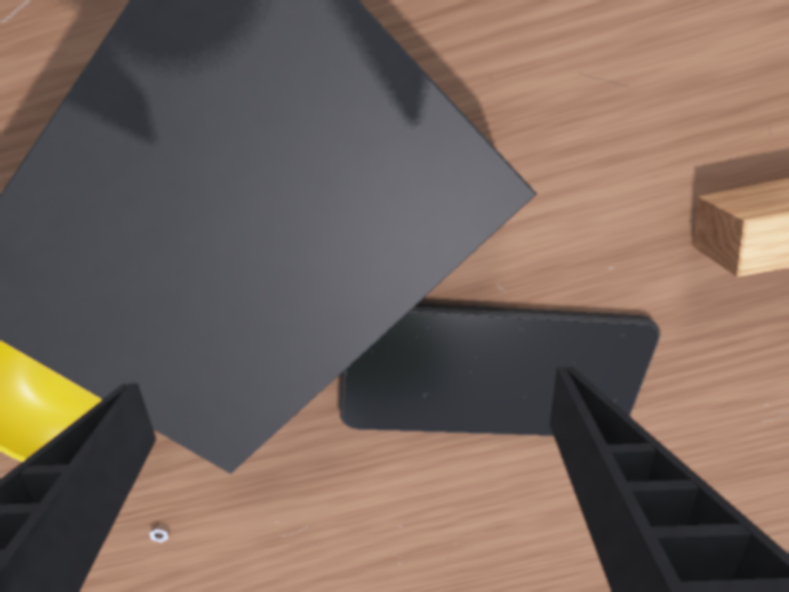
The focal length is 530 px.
In the gripper frame, how far must I translate up or down so I'm aligned with the box at (x=239, y=211)? Give it in centimetres. Answer: A correction of 0.6 cm up.
What's the spacing between the jaw tips and the phone? Give it in centimetres. Answer: roughly 18.3 cm
Report the horizontal and vertical correction that brings the gripper in line with the nut. Give it in centimetres. Answer: You'd go 13.1 cm left and 21.2 cm down.
Give the depth of the box at (x=239, y=211) relative to the camera. Give it in centimetres. Answer: That's 17.5 cm.
Gripper pointing at the spot at (x=432, y=344) with under 4 cm of offset from its axis? Reply YES or NO. Answer: NO
Left or right: where is the box at (x=239, y=211) relative to the jaws? Answer: For the box at (x=239, y=211), it's left.
how far up or down should you move the gripper, in its own frame, to line up on the spot at (x=253, y=424)? Give it in centimetres. Answer: Nudge it 8.5 cm down.
What's the lateral misalignment of the block at (x=745, y=227) relative to the jaws? Give it in centimetres. Answer: For the block at (x=745, y=227): 15.1 cm right.
